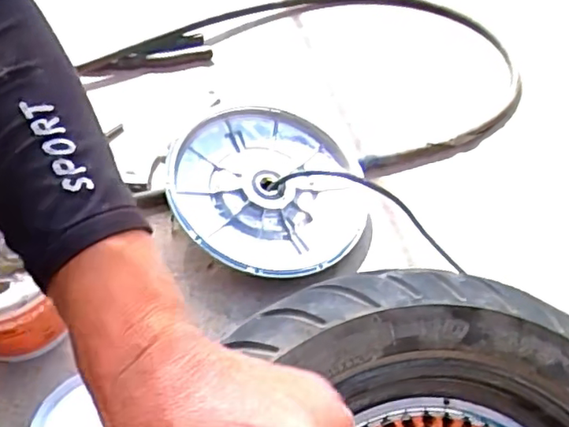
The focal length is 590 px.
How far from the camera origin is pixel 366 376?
355 millimetres

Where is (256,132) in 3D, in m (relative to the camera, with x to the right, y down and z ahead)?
(-0.034, -0.097, 0.711)

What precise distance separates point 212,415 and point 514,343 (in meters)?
0.222

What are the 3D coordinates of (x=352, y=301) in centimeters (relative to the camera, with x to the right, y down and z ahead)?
(4.1, 5.3, 36.0)

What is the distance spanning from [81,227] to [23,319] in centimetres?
30.3

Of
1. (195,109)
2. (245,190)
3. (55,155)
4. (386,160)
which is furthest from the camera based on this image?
(195,109)

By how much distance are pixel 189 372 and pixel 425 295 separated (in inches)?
7.17

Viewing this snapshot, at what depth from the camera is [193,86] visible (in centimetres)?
86.1

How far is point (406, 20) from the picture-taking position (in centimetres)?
96.7

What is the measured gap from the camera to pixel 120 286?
0.761 feet

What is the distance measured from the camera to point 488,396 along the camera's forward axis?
379mm

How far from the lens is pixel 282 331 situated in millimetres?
355

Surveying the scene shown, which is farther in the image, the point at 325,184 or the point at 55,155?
the point at 325,184

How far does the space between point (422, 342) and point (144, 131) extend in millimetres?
650

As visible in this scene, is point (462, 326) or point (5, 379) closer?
point (462, 326)

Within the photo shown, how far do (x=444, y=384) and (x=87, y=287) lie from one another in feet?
0.808

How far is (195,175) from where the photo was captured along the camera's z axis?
2.122ft

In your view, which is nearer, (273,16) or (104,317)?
(104,317)

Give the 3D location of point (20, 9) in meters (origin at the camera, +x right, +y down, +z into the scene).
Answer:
(-0.113, -0.088, 0.254)

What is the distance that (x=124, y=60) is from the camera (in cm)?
84.1

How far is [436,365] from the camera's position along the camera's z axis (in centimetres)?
36.2

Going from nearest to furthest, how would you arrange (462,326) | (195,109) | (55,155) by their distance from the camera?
(55,155)
(462,326)
(195,109)
